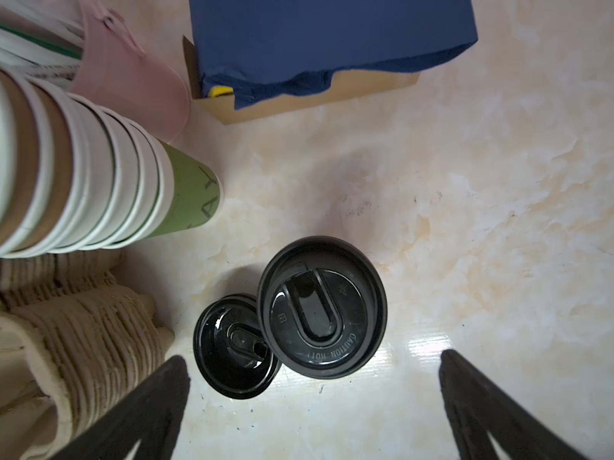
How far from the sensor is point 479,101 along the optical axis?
9.37 inches

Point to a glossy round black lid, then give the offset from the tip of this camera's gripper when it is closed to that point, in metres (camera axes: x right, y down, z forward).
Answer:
(321, 308), offset (0.006, -0.002, 0.067)

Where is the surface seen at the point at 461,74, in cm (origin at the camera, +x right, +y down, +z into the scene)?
(14.9, -14.0, 24.1)

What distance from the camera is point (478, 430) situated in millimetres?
80

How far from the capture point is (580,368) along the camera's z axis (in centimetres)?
22.8

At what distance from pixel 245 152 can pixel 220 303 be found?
0.151 m

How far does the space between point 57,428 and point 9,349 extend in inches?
2.90

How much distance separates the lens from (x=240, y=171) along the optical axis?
28.6cm

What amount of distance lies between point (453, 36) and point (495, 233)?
6.43 inches

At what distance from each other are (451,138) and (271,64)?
17.8cm

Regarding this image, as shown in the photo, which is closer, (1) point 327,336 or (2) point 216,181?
(1) point 327,336

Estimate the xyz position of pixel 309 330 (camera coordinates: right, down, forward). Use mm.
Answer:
(1, 60, 168)

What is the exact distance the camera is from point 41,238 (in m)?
0.128

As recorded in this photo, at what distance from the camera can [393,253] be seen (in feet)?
0.842

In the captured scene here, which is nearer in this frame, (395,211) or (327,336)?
(327,336)

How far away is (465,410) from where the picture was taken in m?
0.084

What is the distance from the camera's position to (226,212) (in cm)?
29.0

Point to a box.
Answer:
(314, 102)
